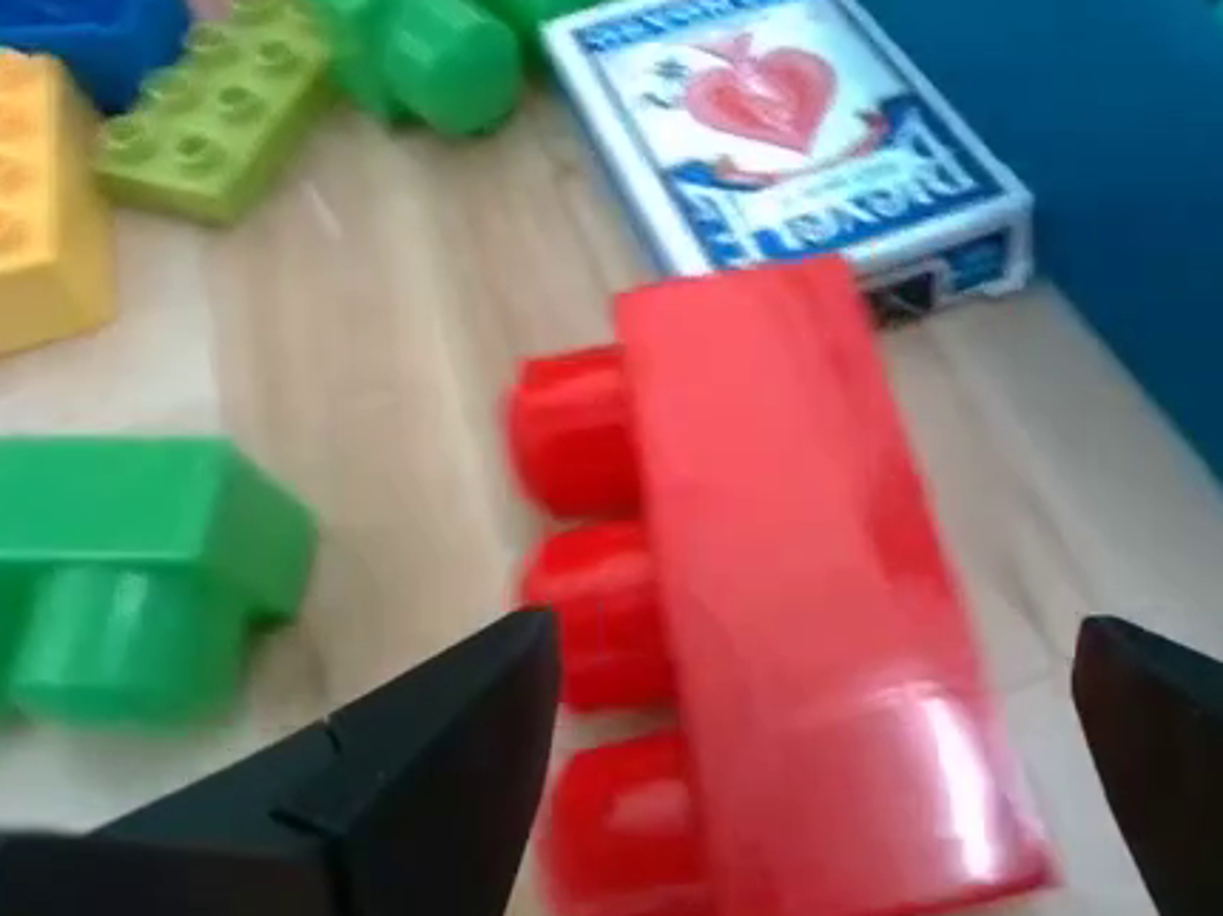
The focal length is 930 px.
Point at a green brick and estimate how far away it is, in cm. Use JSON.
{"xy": [61, 570], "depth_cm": 12.6}
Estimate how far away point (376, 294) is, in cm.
18.6
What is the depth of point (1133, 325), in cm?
16.1
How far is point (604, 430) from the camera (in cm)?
14.2
